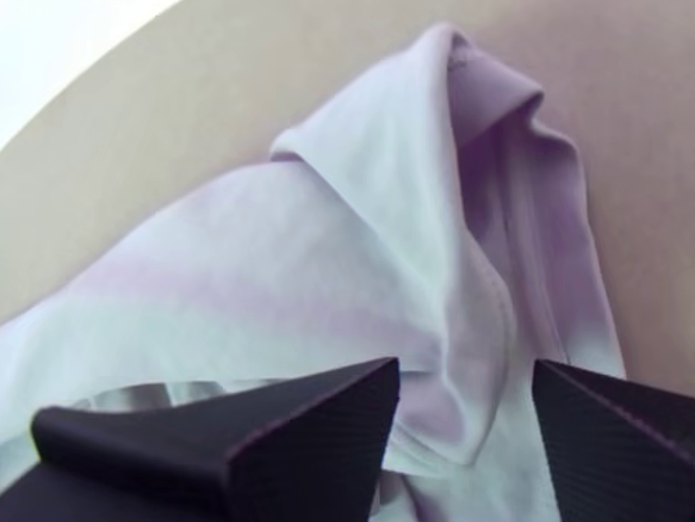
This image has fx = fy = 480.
Depth to the spot at (569, 497), please.
approx. 7.8 cm

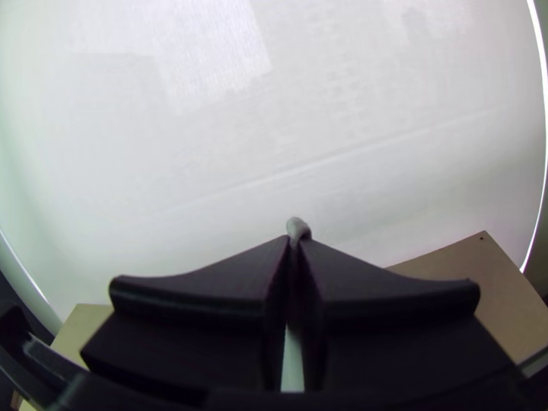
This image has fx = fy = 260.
Depth to the spot at (124, 141), please.
approx. 42.0 cm

